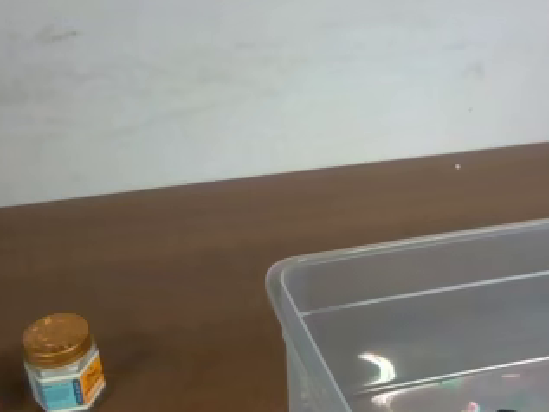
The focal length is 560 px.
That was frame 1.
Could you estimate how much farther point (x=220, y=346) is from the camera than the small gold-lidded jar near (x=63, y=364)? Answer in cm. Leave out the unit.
7.5
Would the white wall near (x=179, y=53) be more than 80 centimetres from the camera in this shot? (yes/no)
no
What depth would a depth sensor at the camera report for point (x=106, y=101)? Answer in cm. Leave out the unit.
57.3
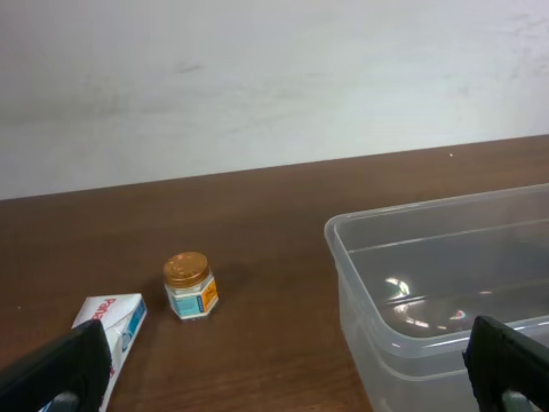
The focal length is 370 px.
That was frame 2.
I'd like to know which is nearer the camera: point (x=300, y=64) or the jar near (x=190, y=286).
jar near (x=190, y=286)
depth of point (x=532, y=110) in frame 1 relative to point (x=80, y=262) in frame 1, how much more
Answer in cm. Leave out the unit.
23.0
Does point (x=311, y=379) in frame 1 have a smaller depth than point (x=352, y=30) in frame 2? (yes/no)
yes
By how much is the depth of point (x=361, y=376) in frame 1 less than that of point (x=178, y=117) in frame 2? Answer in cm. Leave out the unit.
25.0
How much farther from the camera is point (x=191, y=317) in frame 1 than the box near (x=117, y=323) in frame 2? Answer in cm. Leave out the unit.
11.3
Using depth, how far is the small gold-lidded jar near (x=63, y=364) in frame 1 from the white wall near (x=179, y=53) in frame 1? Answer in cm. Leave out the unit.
36.6
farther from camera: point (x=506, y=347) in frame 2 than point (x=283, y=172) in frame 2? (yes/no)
no
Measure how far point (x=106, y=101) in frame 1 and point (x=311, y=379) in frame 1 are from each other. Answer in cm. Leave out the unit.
43.6
